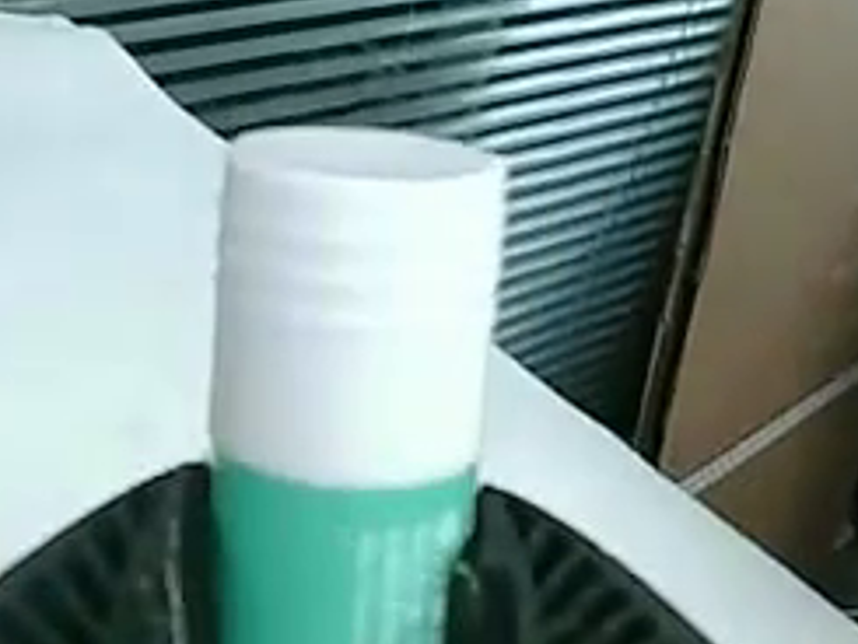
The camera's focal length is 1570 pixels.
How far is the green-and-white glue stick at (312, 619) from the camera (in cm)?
12.7
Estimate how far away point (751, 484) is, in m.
1.373
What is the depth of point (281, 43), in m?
0.912
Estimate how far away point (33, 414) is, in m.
0.525
